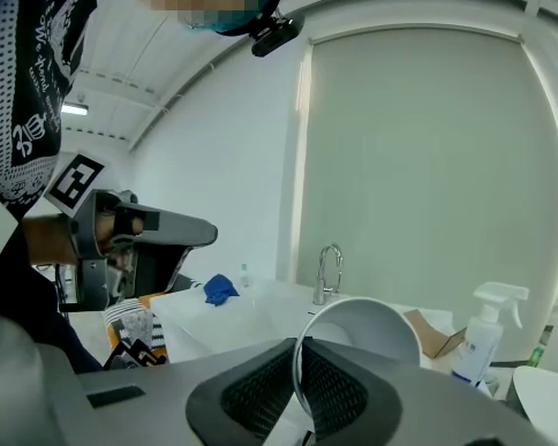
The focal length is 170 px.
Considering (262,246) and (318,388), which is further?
(262,246)

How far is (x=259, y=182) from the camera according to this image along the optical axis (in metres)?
0.97

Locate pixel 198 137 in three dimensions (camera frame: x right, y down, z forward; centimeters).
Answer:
(-72.6, -78.1, 148.1)

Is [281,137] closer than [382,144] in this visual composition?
No

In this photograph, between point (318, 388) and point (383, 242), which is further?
point (383, 242)

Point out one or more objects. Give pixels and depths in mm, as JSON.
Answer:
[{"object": "cup", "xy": [355, 326], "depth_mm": 107}]

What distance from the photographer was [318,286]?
0.64 metres

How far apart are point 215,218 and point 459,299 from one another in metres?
1.49

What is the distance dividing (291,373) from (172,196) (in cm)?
197.3

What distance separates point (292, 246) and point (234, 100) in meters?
1.20

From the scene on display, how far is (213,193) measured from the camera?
4.018ft

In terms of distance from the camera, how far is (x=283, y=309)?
658 millimetres

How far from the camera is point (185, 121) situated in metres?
1.75

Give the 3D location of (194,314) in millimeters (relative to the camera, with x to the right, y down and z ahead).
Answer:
(-315, 315, 542)

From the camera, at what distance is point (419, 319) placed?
40.7 centimetres

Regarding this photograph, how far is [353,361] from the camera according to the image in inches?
2.34

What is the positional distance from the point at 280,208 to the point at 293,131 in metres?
0.46

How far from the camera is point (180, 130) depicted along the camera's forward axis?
1786 mm
